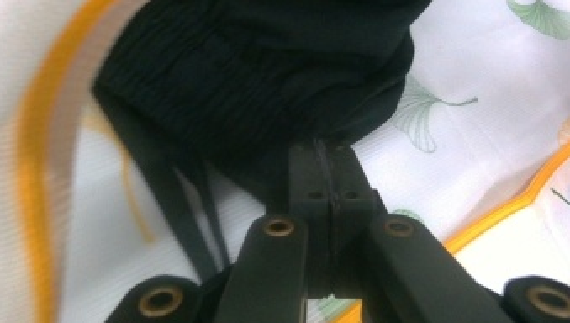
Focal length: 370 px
Where in the image can you see the black cloth?
=> (278, 63)
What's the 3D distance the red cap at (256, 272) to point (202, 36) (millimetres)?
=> I don't see a red cap.
